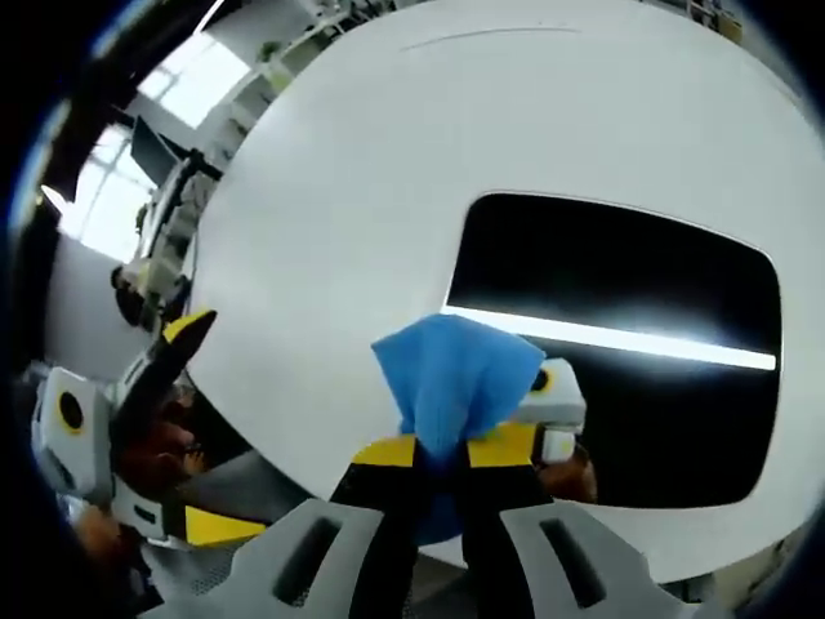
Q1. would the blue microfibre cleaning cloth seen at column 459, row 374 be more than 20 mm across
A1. Yes.

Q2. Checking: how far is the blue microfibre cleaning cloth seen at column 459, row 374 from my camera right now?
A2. I'd estimate 101 mm.

